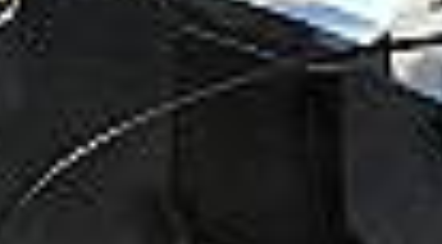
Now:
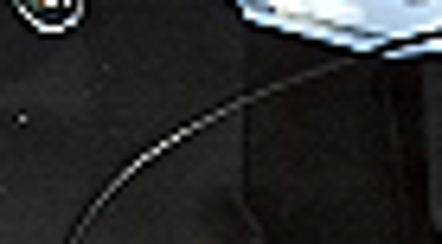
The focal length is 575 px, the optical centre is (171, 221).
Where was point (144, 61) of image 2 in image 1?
[77, 59]
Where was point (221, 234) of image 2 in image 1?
[147, 232]
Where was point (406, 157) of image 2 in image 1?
[324, 163]
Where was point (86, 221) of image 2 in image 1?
[15, 214]
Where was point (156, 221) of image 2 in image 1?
[85, 218]
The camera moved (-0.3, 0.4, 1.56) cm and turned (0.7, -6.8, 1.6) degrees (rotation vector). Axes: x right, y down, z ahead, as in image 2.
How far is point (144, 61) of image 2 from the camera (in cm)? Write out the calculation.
Same point in image 1: (77, 59)
Lens distortion: small
Corrected for the turn = (77, 59) rotated by (-0.7, 6.8, -1.6) degrees = (142, 70)
Shift in y = 70 − 61 = 9 px, too small to triangulate
Estimated depth ≈ 47.7 cm
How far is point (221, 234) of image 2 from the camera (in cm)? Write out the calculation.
Same point in image 1: (147, 232)
Lens distortion: small
Corrected for the turn = (147, 232) rotated by (-0.7, 6.8, -1.6) degrees = (216, 239)
Shift in x = 216 − 221 = -5 px, too small to triangulate
Estimated depth ≈ 45.9 cm
